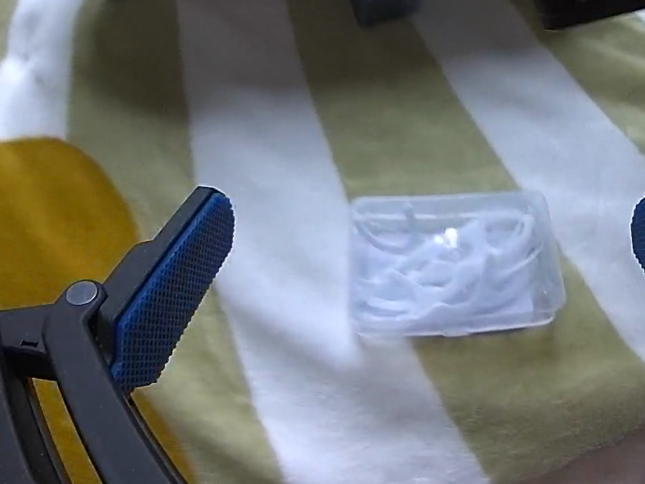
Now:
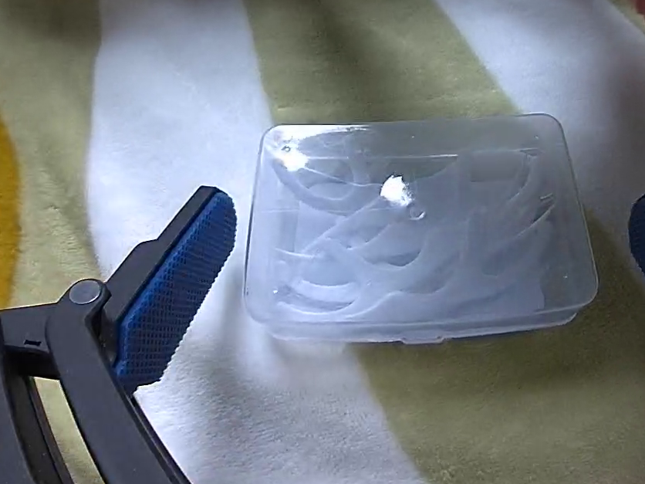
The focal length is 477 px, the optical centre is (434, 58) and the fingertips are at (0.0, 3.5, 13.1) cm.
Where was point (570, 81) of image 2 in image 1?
[556, 159]
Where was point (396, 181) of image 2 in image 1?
[437, 232]
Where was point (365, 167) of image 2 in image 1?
[416, 223]
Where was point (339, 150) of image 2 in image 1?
[398, 212]
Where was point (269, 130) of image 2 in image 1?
[346, 197]
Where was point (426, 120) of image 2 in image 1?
[456, 190]
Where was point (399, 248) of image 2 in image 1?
[440, 276]
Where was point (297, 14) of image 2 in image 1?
[354, 106]
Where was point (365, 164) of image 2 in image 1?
[416, 220]
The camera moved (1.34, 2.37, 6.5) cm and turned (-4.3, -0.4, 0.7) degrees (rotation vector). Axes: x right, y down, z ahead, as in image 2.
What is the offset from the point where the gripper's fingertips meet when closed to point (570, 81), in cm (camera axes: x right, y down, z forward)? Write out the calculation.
In image 1: (556, 159)
Lens distortion: too large to triangulate
Depth ≈ 16.0 cm
Right of the camera = (x - centre x) * depth / focal length = (570 - 434) * 16.0 / 477 = 4.6 cm
Down from the camera = (y - centre y) * depth / focal length = (81 - 58) * 16.0 / 477 = 0.8 cm
Offset = (right, down, depth) - fingertips = (4.6, 0.8, 16.0) - (0.0, 3.5, 13.1) = (4.6, -2.7, 2.9) cm
Would closing now pinch that exact spot? no
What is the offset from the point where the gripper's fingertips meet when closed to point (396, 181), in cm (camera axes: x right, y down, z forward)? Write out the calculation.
In image 1: (437, 232)
Lens distortion: small
Without the rotation = (437, 232) rotated by (4.3, 0.4, -0.7) degrees = (442, 192)
Shift in x = 442 - 396 = 46 px
Pixels from centre = 442 - 434 = 8 px
Depth = (focal length * move right - pixels from centre * move ahead) / shift = (477 * 1.34 - 8 * 6.5) / 46 = (639.18 - 52) / 46 = 587.18 / 46 = 12.8 cm
Right of the camera = (x - centre x) * depth / focal length = (396 - 434) * 12.8 / 477 = -1.0 cm
Down from the camera = (y - centre y) * depth / focal length = (181 - 58) * 12.8 / 477 = 3.3 cm
Offset = (right, down, depth) - fingertips = (-1.0, 3.3, 12.8) - (0.0, 3.5, 13.1) = (-1.0, -0.2, -0.3) cm
Would closing now pinch that exact spot? yes
